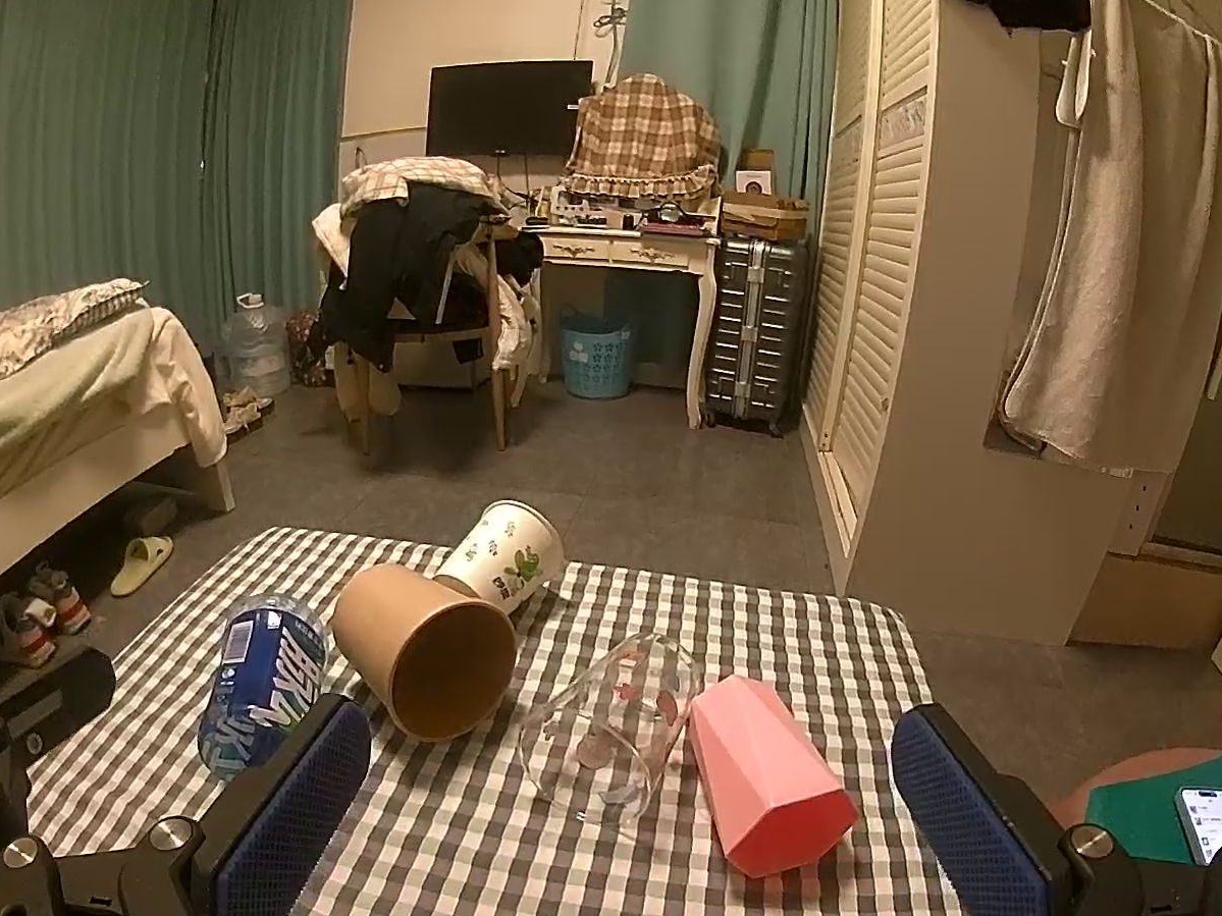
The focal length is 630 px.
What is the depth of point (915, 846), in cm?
27.7
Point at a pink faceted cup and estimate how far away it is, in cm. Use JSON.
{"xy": [767, 780], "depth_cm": 25.8}
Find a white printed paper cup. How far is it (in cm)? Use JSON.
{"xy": [505, 556], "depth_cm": 41.1}
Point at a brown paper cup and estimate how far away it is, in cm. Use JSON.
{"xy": [431, 658], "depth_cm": 36.9}
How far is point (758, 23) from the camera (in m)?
1.887
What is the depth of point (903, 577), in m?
1.223
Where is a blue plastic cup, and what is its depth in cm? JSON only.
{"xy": [263, 689], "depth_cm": 27.1}
